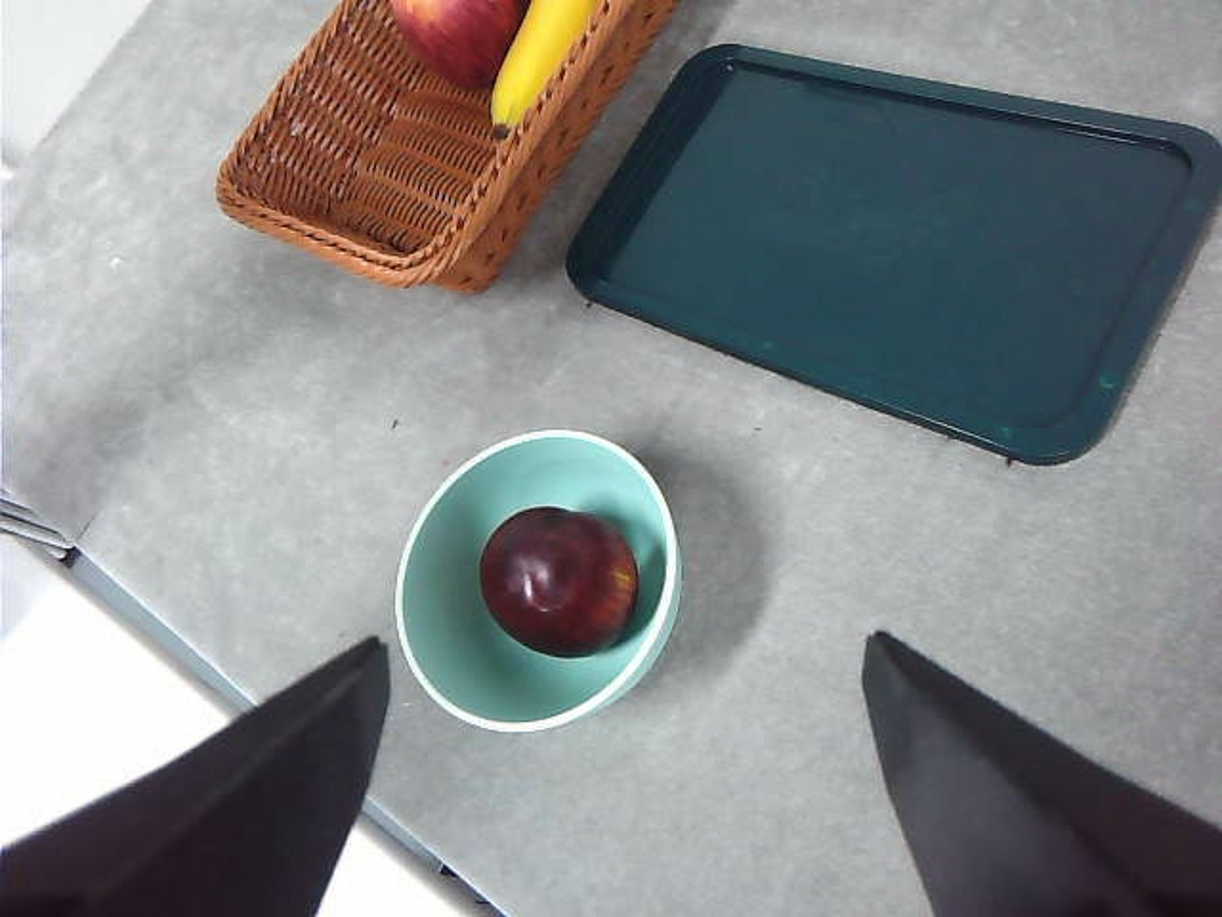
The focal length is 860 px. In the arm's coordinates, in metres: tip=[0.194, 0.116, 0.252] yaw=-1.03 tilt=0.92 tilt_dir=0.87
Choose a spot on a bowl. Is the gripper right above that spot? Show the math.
Bowl: at (443, 631)
Where the gripper would land: (866, 812)
Error right in the picture ≈ -0.153 m
Error up in the picture ≈ 0.068 m
Picture right, in the arm's axes = (cos(yaw), sin(yaw)) = (cos(-1.03), sin(-1.03)) = (0.515, -0.857)
Picture up, in the arm's axes = (-sin(yaw), cos(yaw)) = (0.857, 0.515)
Move = error right × picture right + error up × picture up = -0.153 × (0.515, -0.857) + 0.068 × (0.857, 0.515) = (-0.021, 0.166) m
New position = tip + move = (0.194, 0.116) + (-0.021, 0.166) = (0.173, 0.282) m
Distance to move = √((-0.021)² + 0.166²) = 0.167 m
Lined up (within 0.02 m)? 0.167 ≥ 0.02, so no
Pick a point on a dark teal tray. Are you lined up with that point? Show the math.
Dark teal tray: at (898, 249)
Where the gripper would land: (866, 812)
Error right in the picture ≈ 0.044 m
Error up in the picture ≈ 0.234 m
Picture right, in the arm's axes = (cos(yaw), sin(yaw)) = (cos(-1.03), sin(-1.03)) = (0.515, -0.857)
Picture up, in the arm's axes = (-sin(yaw), cos(yaw)) = (0.857, 0.515)
Move = error right × picture right + error up × picture up = 0.044 × (0.515, -0.857) + 0.234 × (0.857, 0.515) = (0.223, 0.083) m
New position = tip + move = (0.194, 0.116) + (0.223, 0.083) = (0.417, 0.199) m
Distance to move = √(0.223² + 0.083²) = 0.238 m
Lined up (within 0.02 m)? 0.238 ≥ 0.02, so no
